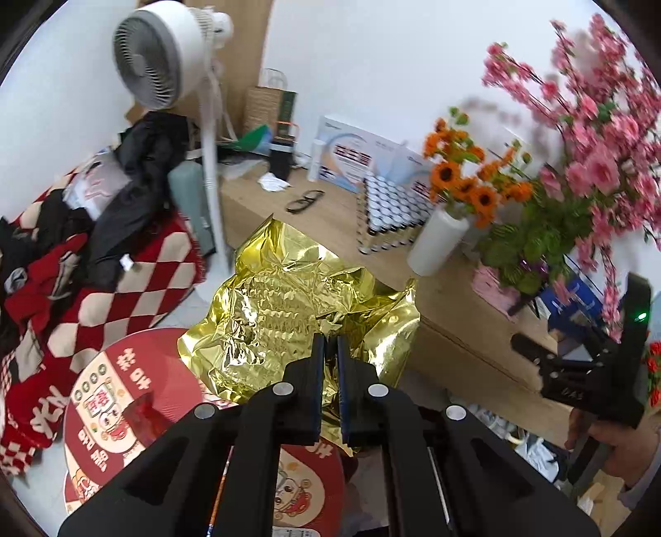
- Range to the crumpled gold foil wrapper at (x=289, y=314)? (in millimetres) Format: JSON
- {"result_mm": 131}
- Now find how far the crumpled gold foil wrapper at (x=289, y=314) is from the point at (x=411, y=417). (in millimetres) Format: JSON
- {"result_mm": 84}
- Tell me if the point at (x=433, y=208) is beyond 500 millimetres from the camera. Format: JSON
- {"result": true}
- i need the depth for the point at (x=522, y=238)
(in millimetres) Format: JSON
- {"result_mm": 521}
- Give the depth of the point at (x=417, y=125) relative to the camera. (in millimetres) Format: JSON
- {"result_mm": 668}
- Not the pixel distance, the real one: how far is the point at (x=376, y=396) from the point at (x=433, y=208)? (in millimetres) Format: JSON
- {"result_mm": 744}
- Estimate how far from the lens the point at (x=411, y=417) is. (in millimetres) Format: JSON
- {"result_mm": 61}
